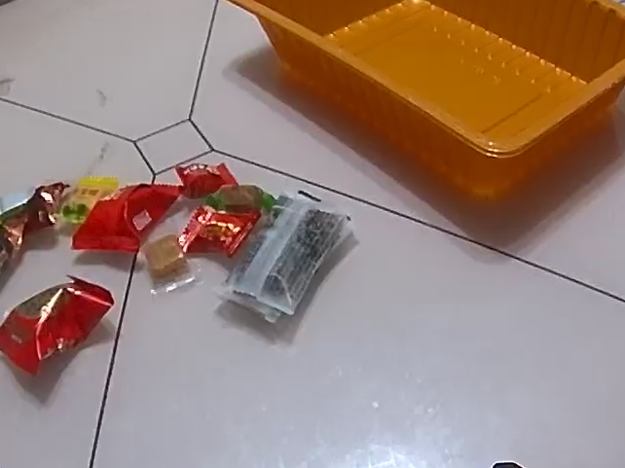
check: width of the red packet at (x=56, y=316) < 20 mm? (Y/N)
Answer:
N
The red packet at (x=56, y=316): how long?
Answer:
69 mm
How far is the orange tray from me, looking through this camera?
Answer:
551 mm
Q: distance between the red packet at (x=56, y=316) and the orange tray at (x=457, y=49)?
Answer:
382 mm
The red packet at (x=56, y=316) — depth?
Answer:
394 mm
